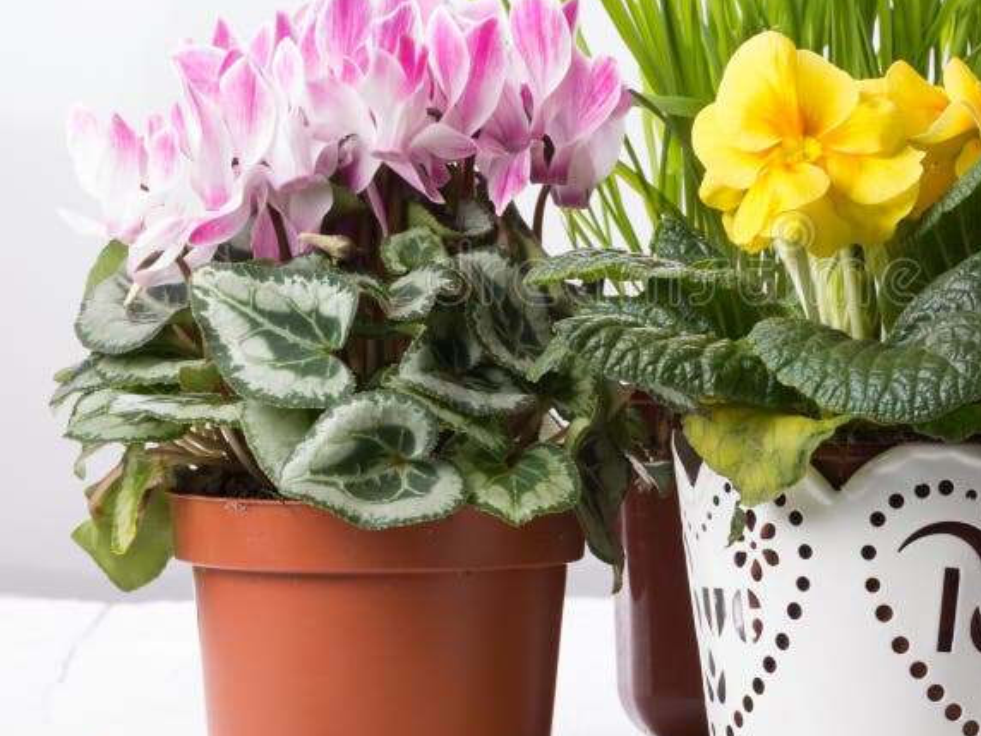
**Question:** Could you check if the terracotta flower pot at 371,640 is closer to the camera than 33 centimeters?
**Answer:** No.

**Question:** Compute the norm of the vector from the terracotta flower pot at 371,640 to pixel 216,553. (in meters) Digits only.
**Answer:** 0.06

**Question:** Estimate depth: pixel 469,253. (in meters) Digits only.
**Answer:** 0.84

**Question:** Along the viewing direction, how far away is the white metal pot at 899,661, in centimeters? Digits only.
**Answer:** 74

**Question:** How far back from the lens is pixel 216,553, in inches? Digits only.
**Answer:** 32

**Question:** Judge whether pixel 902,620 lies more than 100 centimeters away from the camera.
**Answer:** No.

